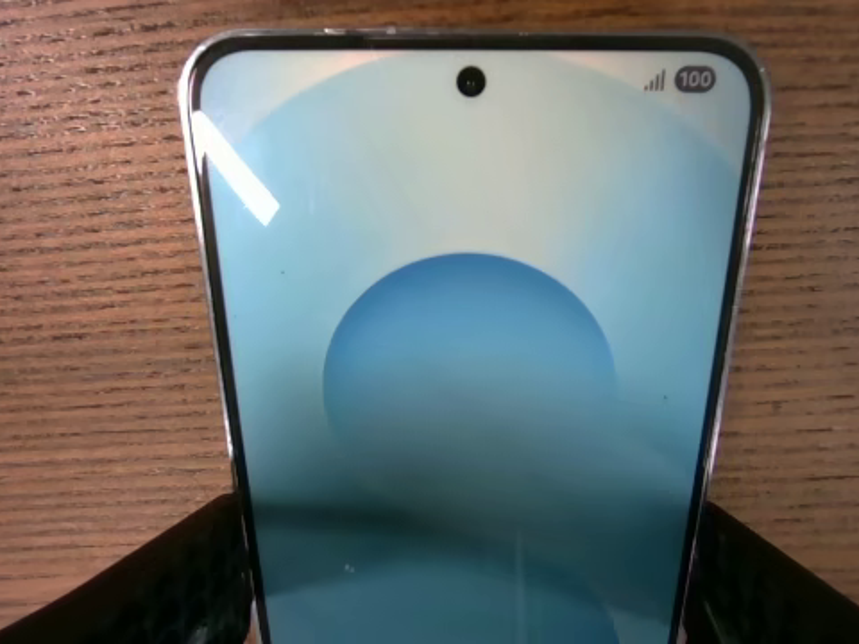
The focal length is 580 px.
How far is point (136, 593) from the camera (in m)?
0.064
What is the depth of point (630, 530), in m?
0.087
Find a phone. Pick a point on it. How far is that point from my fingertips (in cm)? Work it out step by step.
Where the fingertips would meet: pixel (466, 529), depth ≈ 9.5 cm
Phone: pixel (476, 190), depth ≈ 7.2 cm
Ahead = object depth - fingertip depth = 7.2 - 9.5 = -2.3 cm
Right of the fingertips ≈ 0.2 cm
Down from the fingertips ≈ -5.0 cm
Straight-line distance = √(ahead² + right² + down²) = √((-2.3)² + 0.2² + (-5.0)²) = 5.5 cm
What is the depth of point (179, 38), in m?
0.075
